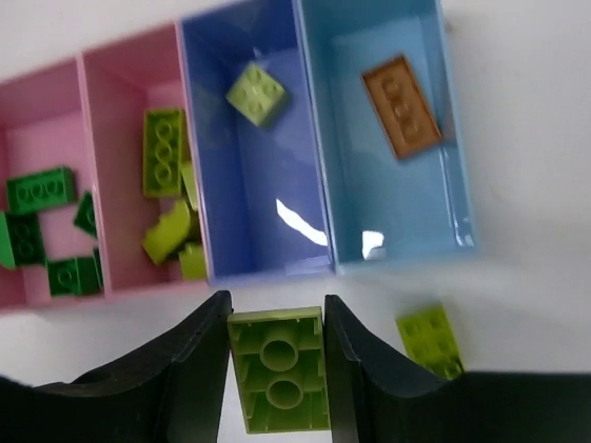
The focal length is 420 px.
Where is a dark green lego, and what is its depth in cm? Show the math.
Position in the image: (16, 236)
Edges: (11, 215), (22, 265)
Span in pixels = √((22 - 11)² + (265 - 215)²) = 51 px
Real span ≈ 4.4 cm
Distance = focal length · real span / span in pixels = 420 · 4.4 / 51 = 36.2 cm
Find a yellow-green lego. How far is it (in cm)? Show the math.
Position in the image: (257, 95)
Edges: (237, 81), (278, 112)
Span in pixels = √((278 - 237)² + (112 - 81)²) = 51 px
Real span ≈ 3.6 cm
Distance = focal length · real span / span in pixels = 420 · 3.6 / 51 = 29.6 cm
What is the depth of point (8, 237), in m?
0.33
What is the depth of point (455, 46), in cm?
27.5
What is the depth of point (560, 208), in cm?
25.8
